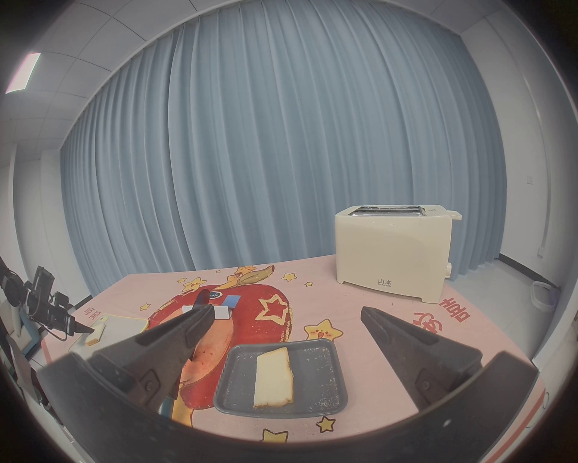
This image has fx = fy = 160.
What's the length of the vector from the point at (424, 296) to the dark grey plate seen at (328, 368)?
21.4 centimeters.
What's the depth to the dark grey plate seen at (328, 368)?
16.2 centimeters.
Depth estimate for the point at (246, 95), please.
77.3 centimeters.
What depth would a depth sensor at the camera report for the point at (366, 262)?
28.6 centimeters.
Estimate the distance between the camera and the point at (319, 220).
97.6 centimeters.
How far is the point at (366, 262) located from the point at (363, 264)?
0.8 centimeters.
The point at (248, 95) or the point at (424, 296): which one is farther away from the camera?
The point at (248, 95).
